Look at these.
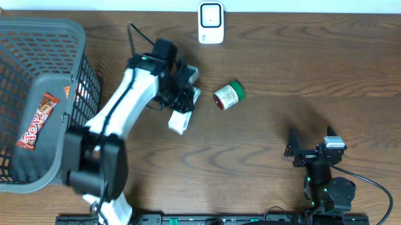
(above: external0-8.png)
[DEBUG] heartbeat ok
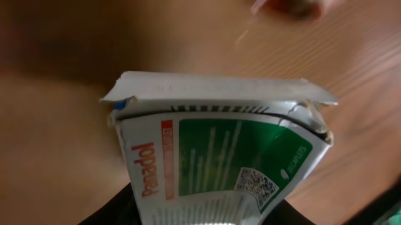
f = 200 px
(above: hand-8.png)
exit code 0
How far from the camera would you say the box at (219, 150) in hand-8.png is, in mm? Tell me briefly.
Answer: About 59 mm.
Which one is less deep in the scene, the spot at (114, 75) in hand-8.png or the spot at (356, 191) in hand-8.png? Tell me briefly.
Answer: The spot at (114, 75) in hand-8.png is closer to the camera.
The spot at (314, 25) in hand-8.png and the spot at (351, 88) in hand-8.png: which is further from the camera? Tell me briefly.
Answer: It would be the spot at (351, 88) in hand-8.png.
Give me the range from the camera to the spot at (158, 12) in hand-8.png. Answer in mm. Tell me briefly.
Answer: 148 mm or so.
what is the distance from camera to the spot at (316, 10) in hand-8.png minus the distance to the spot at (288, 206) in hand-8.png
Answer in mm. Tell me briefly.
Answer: By about 131 mm.
